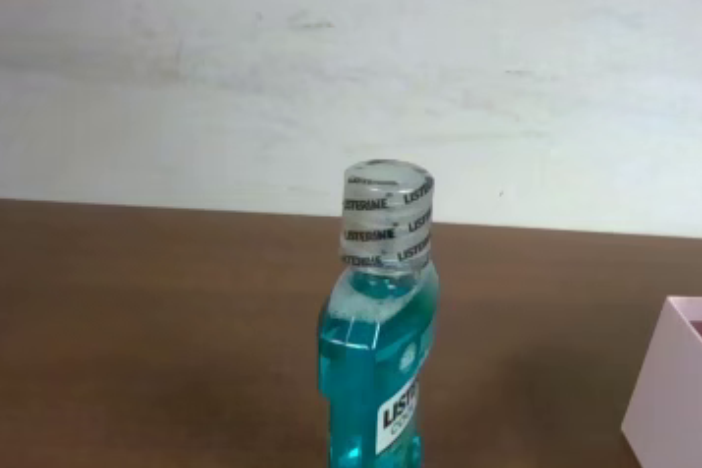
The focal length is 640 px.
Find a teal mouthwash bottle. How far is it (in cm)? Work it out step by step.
Position in the image: (382, 299)
Edge pixels: (319, 360), (417, 371)
Size in the image = √((417 − 319)² + (371 − 360)²) = 99 px
True size ≈ 3.8 cm
Depth = focal length × true size / size in the image = 640 × 3.8 / 99 = 24.6 cm
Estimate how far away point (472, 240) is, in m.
0.60
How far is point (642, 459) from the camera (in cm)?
36.0
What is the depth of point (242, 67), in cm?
54.6
